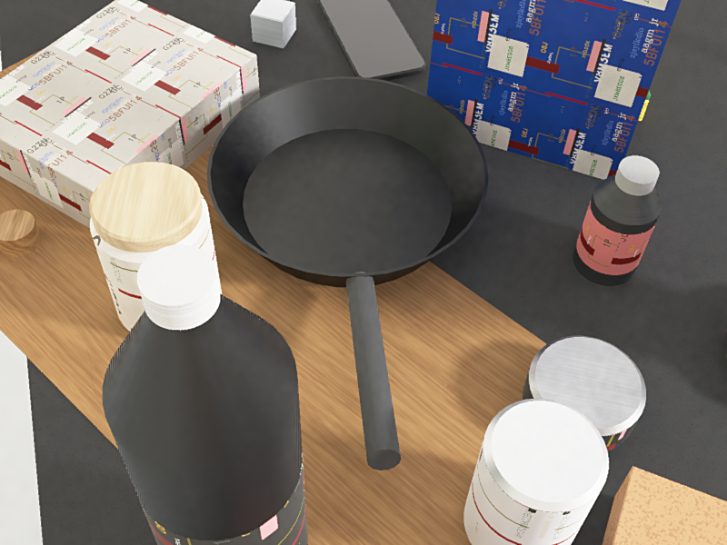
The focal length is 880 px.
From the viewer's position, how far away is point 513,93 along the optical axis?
0.784 metres

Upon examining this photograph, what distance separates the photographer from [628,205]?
0.674m

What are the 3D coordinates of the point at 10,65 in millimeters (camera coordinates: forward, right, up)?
(896, -359, 210)

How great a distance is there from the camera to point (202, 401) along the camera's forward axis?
1.182 ft

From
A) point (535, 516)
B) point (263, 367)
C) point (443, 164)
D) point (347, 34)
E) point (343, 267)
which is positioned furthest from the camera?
point (347, 34)

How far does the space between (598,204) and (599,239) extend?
31 mm

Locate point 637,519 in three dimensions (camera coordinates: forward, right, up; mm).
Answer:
(560, 174, -157)

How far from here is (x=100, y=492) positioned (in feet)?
2.010

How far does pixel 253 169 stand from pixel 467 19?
23.1 centimetres

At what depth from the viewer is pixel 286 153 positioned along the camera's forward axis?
821mm

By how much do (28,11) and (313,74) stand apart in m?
0.326

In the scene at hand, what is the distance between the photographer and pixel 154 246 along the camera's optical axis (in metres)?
0.602

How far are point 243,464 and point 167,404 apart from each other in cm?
4.6

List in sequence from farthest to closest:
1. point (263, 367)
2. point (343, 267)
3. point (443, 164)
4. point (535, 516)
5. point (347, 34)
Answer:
point (347, 34) → point (443, 164) → point (343, 267) → point (535, 516) → point (263, 367)

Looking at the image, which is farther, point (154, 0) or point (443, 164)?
point (154, 0)

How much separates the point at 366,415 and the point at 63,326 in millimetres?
272

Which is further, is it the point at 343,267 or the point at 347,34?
the point at 347,34

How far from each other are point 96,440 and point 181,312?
34.6 centimetres

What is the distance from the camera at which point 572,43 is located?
28.49 inches

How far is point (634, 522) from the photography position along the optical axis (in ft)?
1.831

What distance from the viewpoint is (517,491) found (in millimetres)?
503

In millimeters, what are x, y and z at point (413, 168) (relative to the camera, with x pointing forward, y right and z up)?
(812, 47, 96)

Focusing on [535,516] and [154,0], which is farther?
[154,0]
